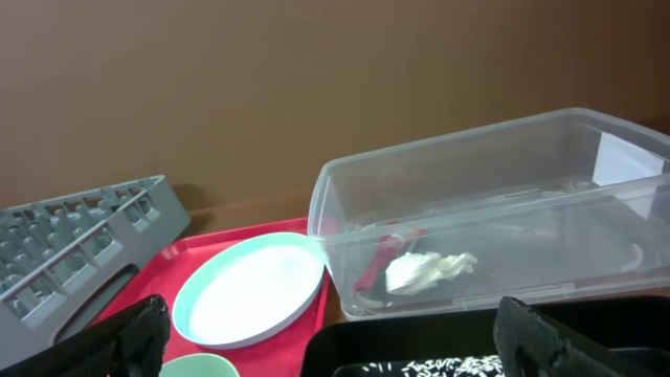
[request] How far does the spot at pixel (533,359) lie from the point of view of this shot? Answer in inches. Round it. Return JSON.
[reply] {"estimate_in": 3}
[request] Looking at this photo, what's the depth of the spot at pixel (592,142)? Answer in inches. Round it. Return JSON.
[reply] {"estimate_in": 15}
[request] Need depth of the spot at pixel (148,156) from the camera. Answer in inches. Round it. Return JSON.
[reply] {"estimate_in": 26}
[request] Next: the spot at pixel (637,165) or the spot at pixel (295,170), which is closer to the camera? Return JSON.
[reply] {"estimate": "spot at pixel (637,165)"}
[request] What depth would a depth sensor at the camera report for the spot at pixel (305,136)? Answer in inches. Round it. Return JSON.
[reply] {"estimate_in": 24}
[request] Find the depth of the spot at pixel (161,98). Answer in inches. Round it. Return JSON.
[reply] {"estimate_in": 24}
